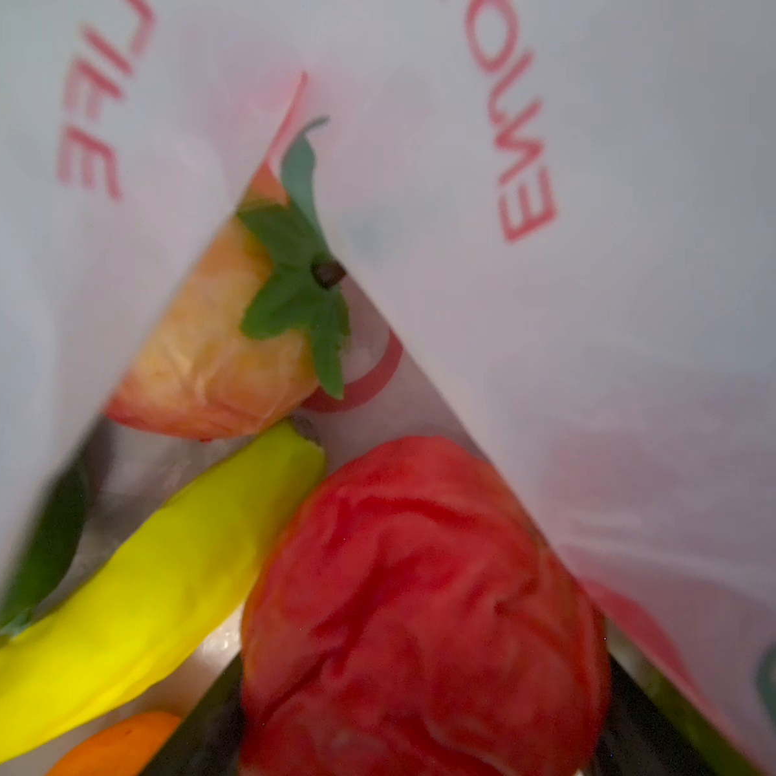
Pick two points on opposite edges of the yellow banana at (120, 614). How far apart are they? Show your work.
True span ≈ 2.8 cm
Edge pixels: (90, 576), (168, 675)
Apparent span = √((168 - 90)² + (675 - 576)²) = 126 px
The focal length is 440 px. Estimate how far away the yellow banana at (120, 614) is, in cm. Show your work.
Distance from the camera = focal length × true span / apparent span = 440 × 2.8 / 126 = 9.8 cm
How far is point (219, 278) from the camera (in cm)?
8.7
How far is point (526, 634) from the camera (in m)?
0.068
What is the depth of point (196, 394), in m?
0.088
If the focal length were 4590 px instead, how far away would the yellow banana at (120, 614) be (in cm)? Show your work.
Distance from the camera = focal length × true span / apparent span = 4590 × 2.8 / 126 = 102.0 cm
